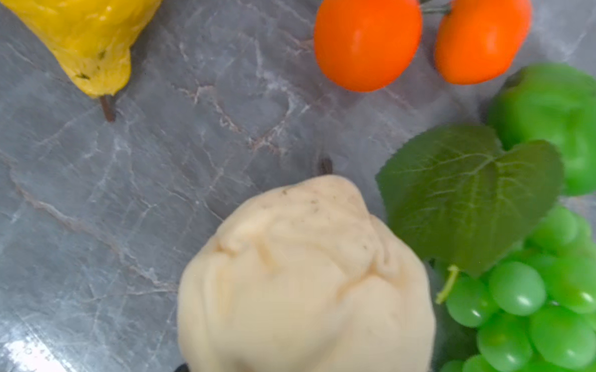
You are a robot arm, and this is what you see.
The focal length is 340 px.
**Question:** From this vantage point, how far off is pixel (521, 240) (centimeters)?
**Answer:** about 10.9 cm

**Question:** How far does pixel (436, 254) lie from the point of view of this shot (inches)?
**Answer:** about 5.0 in

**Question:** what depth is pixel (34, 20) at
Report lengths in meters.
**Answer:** about 0.099 m

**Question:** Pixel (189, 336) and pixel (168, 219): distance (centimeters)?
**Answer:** about 6.8 cm

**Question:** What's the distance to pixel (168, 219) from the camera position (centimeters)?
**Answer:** about 13.4 cm

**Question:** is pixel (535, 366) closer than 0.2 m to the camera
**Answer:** yes

